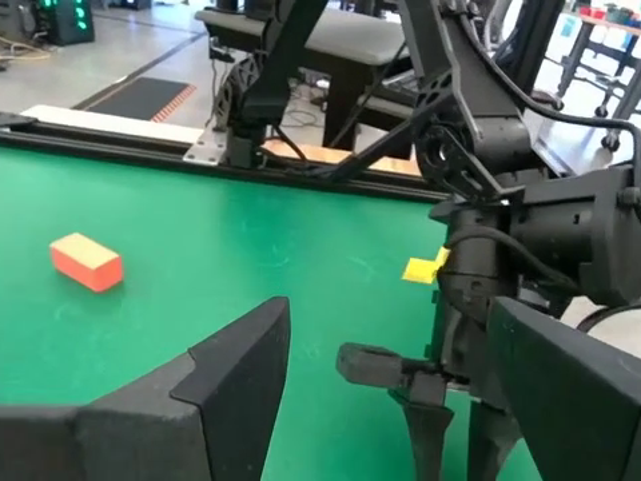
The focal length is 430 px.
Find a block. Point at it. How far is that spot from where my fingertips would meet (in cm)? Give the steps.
Where the fingertips would meet: at (389, 320), depth ≈ 11.0 cm
Block: at (86, 261), depth ≈ 40.5 cm
Forward = object depth − fingertip depth = 40.5 − 11.0 = 29.5 cm
Right of the fingertips ≈ -25.8 cm
Down from the fingertips ≈ -0.4 cm
Straight-line distance = √(forward² + right² + down²) = √(29.5² + (-25.8)² + (-0.4)²) = 39.2 cm
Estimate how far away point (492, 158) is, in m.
0.280
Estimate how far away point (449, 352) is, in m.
0.265
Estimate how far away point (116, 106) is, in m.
3.040
